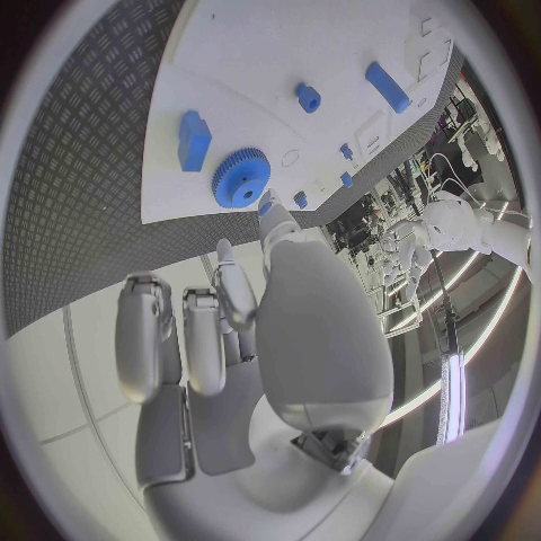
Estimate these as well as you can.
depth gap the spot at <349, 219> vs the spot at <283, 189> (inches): 59.6
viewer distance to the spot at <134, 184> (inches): 3.2
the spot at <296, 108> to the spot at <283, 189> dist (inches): 4.8
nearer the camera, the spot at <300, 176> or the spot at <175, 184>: spot at <175, 184>
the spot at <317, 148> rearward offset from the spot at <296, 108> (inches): 2.5
